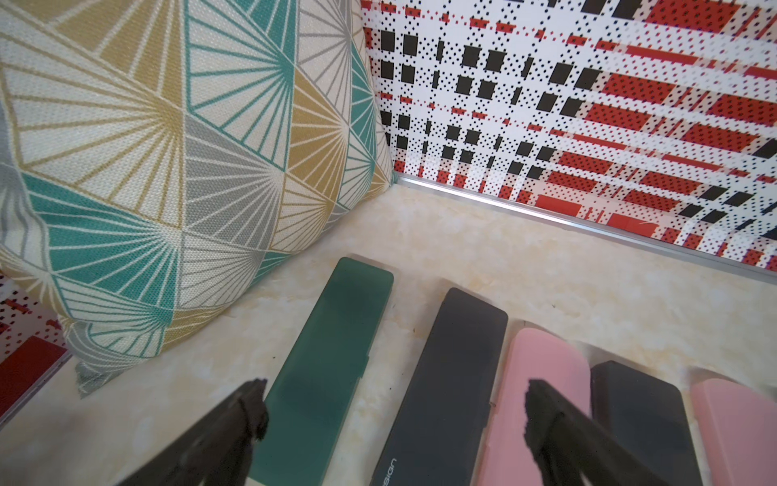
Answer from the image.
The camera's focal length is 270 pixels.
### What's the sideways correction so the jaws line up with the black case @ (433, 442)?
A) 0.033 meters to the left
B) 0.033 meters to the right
B

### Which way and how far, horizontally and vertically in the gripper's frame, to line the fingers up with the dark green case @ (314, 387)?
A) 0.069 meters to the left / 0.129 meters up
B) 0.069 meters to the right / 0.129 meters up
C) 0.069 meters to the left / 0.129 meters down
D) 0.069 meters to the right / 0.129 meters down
C

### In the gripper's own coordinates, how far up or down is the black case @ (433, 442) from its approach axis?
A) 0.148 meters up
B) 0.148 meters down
B

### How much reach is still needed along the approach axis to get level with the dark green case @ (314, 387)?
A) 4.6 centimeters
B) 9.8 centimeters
B

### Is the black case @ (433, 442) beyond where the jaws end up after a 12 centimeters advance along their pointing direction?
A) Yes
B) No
B

